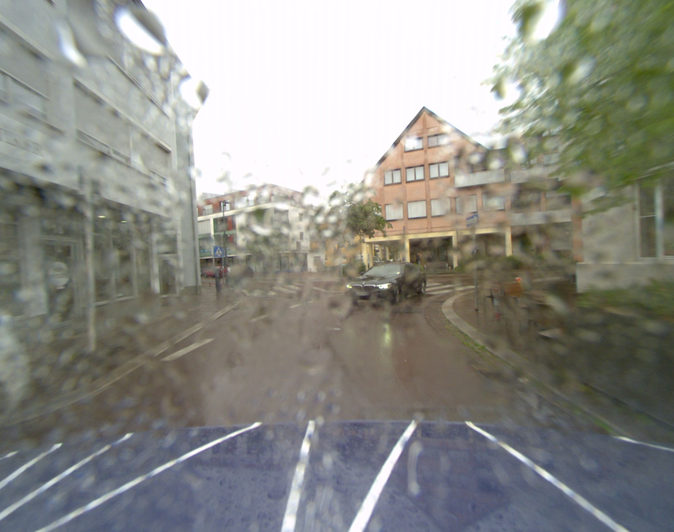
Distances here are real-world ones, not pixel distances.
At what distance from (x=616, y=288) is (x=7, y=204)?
543 inches

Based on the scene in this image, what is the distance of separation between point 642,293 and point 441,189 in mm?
21663

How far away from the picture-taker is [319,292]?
16642 millimetres

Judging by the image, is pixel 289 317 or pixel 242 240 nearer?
pixel 289 317

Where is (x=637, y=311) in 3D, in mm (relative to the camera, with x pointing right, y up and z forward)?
(2883, -437, 3198)

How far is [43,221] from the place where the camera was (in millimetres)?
6628

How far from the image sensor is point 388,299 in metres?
10.6

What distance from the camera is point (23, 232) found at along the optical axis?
6.05m

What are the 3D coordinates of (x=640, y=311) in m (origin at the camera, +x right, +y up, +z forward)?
(2.96, -0.45, 3.25)

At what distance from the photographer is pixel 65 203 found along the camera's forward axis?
22.7ft

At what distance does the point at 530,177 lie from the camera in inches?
139

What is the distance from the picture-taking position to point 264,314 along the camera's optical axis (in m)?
10.2

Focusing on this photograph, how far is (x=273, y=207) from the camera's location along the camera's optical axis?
136ft

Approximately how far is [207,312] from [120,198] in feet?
16.3

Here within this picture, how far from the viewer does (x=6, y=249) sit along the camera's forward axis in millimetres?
5975

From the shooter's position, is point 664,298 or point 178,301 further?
point 178,301

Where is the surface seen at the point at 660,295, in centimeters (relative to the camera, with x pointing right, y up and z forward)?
(280, -26, 290)

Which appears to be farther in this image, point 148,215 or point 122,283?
point 122,283

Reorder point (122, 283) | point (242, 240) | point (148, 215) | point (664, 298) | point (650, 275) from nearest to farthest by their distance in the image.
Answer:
1. point (664, 298)
2. point (650, 275)
3. point (148, 215)
4. point (122, 283)
5. point (242, 240)

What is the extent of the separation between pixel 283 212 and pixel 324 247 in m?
10.6

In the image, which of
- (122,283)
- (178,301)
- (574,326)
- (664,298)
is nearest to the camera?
(664,298)

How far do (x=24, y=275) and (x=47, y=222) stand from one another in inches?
56.6

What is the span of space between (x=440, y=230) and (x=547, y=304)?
75.5 ft
